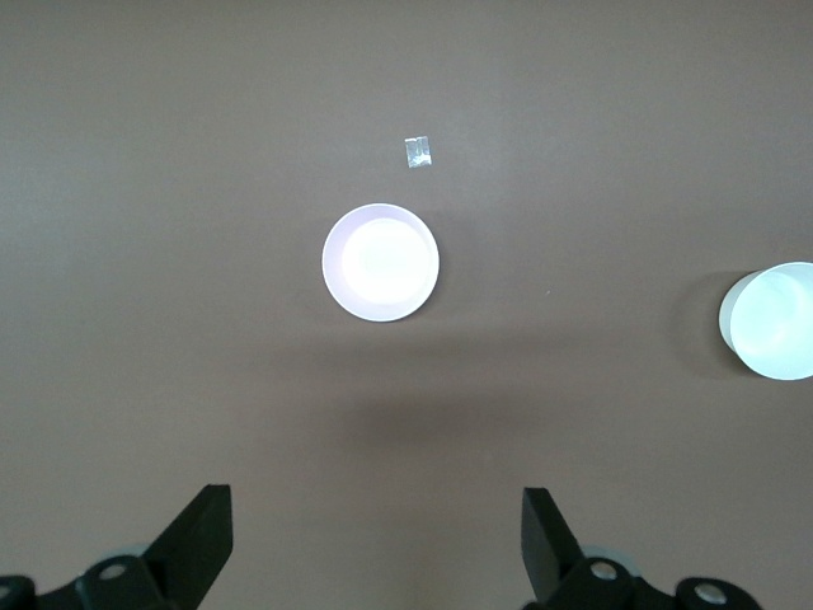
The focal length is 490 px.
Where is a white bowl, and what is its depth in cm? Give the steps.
Position in the image: (771, 322)
Opposite edges: (765, 270), (765, 376)
Apparent size = 376 − 270 = 106 px
True size ≈ 11.3 cm
Distance from the camera = focal length × true size ÷ apparent size = 490 × 11.3 ÷ 106 = 52.2 cm
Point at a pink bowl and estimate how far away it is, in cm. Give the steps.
Position in the image: (382, 263)
Opposite edges: (380, 203), (380, 322)
Apparent size = 322 − 203 = 119 px
True size ≈ 12.7 cm
Distance from the camera = focal length × true size ÷ apparent size = 490 × 12.7 ÷ 119 = 52.3 cm
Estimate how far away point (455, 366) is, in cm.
55.7
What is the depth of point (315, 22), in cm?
50.8
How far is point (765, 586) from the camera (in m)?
0.576
